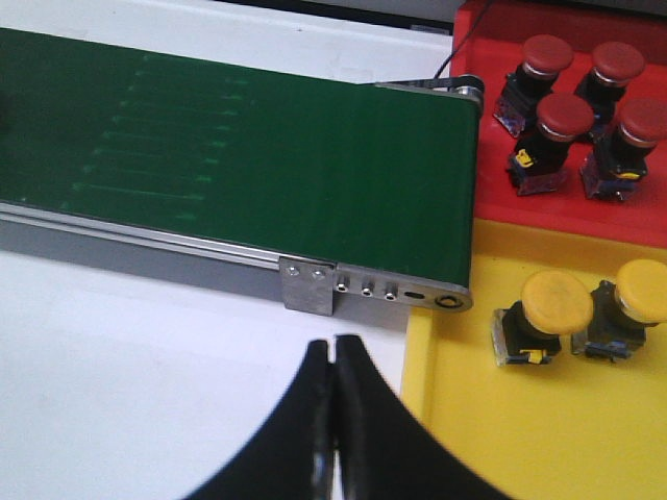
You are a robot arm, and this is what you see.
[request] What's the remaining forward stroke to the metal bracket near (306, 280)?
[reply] 18.5 cm
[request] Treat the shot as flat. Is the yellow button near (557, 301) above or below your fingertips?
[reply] above
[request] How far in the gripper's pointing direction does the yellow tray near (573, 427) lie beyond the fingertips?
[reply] 15.9 cm
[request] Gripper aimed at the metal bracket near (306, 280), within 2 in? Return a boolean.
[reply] false
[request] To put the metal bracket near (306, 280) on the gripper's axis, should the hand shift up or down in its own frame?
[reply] down
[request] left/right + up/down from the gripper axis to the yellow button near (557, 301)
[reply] right by 11.7 cm and down by 5.8 cm
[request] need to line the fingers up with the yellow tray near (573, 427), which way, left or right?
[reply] right
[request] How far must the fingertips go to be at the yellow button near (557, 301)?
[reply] 19.9 cm
